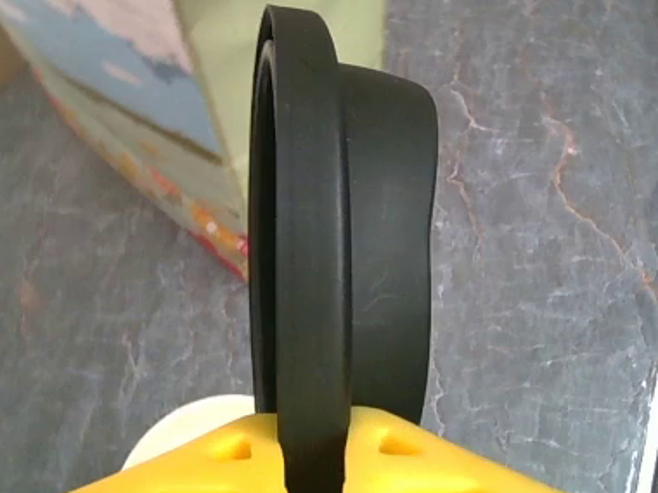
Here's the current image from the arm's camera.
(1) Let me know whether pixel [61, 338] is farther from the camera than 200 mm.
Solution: Yep.
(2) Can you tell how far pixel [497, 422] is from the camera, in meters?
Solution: 0.374 m.
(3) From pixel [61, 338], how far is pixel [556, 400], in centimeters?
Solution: 28.4 cm.
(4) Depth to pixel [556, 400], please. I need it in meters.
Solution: 0.378 m.
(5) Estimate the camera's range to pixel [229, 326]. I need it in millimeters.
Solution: 403 mm.
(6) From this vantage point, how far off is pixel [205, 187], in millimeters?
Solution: 328 mm.
